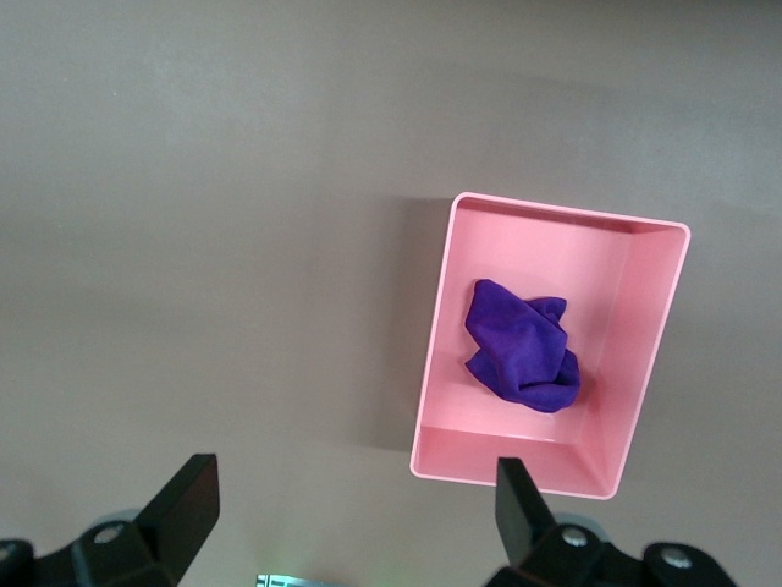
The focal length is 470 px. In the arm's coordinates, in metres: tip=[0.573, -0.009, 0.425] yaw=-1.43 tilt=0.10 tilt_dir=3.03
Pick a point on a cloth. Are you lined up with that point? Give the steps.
Cloth: pixel (523, 347)
Going straight down, the gripper lands at: (390, 269)
Error right in the image: about 0.158 m
Error up in the image: about -0.089 m
Image right, in the arm's axes = (cos(yaw), sin(yaw)) = (cos(-1.43), sin(-1.43)) = (0.140, -0.990)
Image up, in the arm's axes = (-sin(yaw), cos(yaw)) = (0.990, 0.140)
Move = error right * image right + error up * image up = 0.158 * (0.140, -0.990) + (-0.089) * (0.990, 0.140) = (-0.066, -0.169) m
Goal = tip + move = (0.573, -0.009) + (-0.066, -0.169) = (0.507, -0.178) m
Distance to move = sqrt((-0.066)^2 + (-0.169)^2) = 0.181 m
Lined up (within 0.02 m)? 0.181 >= 0.02, so no
